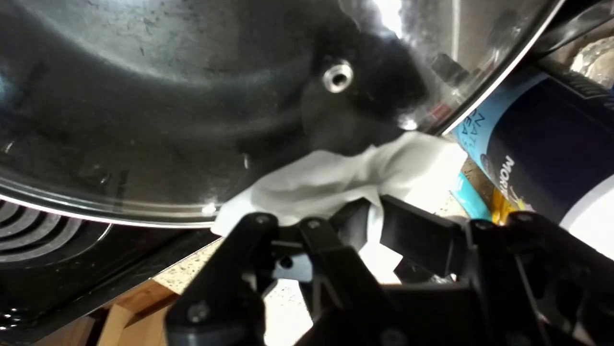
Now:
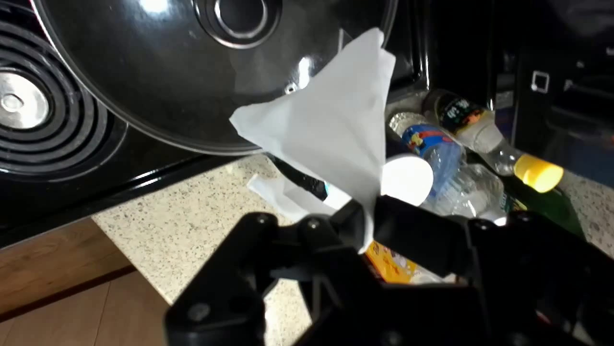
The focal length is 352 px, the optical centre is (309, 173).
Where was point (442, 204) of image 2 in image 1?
out of view
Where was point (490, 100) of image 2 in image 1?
out of view
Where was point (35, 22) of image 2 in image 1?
out of view
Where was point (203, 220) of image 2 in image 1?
hidden
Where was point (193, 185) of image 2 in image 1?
hidden
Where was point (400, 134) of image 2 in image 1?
[603, 83]
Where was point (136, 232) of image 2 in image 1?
hidden
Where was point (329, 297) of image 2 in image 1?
on the gripper
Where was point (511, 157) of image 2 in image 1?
out of view
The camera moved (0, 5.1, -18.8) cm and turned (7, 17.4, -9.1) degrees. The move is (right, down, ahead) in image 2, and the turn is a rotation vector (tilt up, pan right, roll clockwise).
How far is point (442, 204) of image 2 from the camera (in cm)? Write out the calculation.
Match in image 1: out of view, so can't triangulate
Depth ≈ 42.1 cm
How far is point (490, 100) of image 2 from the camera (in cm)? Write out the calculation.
Match in image 1: out of view, so can't triangulate
Depth ≈ 36.0 cm
